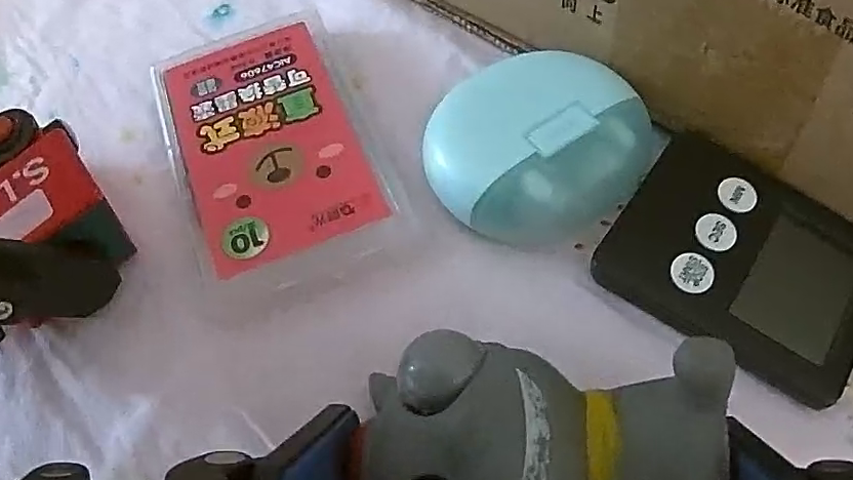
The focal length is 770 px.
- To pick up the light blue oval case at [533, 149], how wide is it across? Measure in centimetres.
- around 5.6 centimetres
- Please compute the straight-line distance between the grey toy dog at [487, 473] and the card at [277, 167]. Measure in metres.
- around 0.109 metres
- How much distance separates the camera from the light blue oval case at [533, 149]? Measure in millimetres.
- around 177 millimetres
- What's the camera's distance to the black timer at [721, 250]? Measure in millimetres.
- around 182 millimetres
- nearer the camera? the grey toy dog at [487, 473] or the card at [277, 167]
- the grey toy dog
